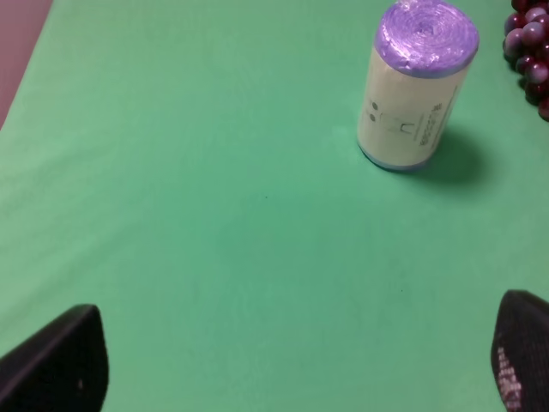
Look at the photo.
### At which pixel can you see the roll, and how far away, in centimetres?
(415, 86), 33.4 cm

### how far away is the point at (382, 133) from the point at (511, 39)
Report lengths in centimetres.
Roughly 15.9 cm

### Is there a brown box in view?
No

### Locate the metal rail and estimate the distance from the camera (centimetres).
I can't see the metal rail here.

